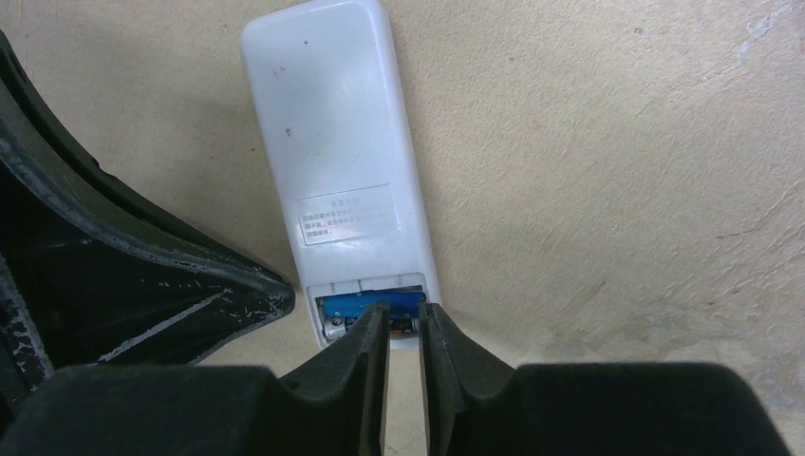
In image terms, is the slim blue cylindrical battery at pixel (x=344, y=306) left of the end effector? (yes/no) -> yes
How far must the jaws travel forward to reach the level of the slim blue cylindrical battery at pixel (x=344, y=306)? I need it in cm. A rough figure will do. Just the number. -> 1
